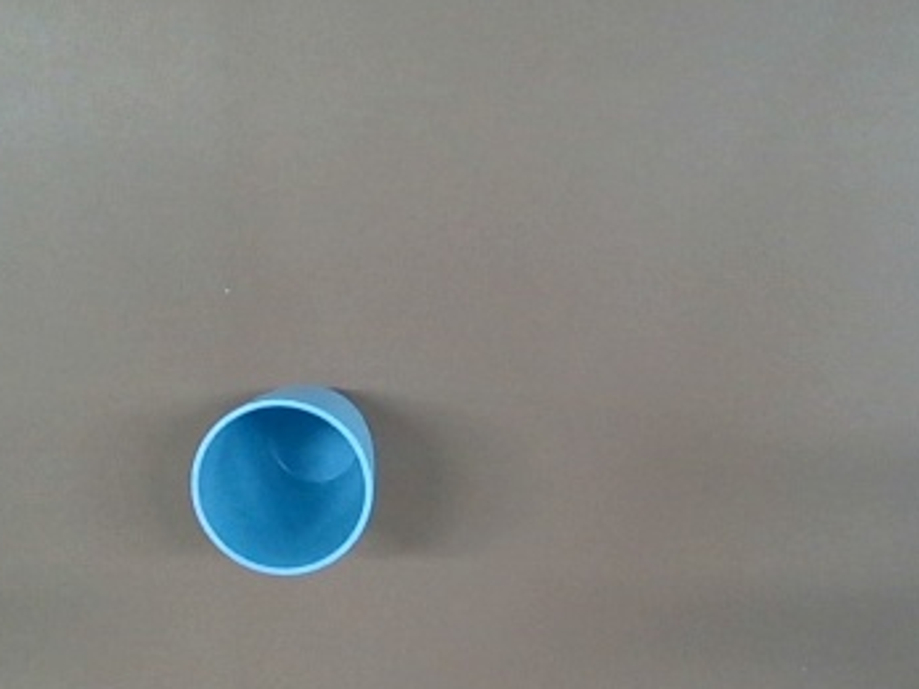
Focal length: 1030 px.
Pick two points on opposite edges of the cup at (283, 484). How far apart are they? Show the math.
Actual size: about 8.2 cm
Edge pixels: (283, 388), (283, 573)
Apparent size = 573 - 388 = 185 px
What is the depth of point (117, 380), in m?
0.541
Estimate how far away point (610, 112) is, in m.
0.502
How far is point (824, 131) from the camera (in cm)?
50.1
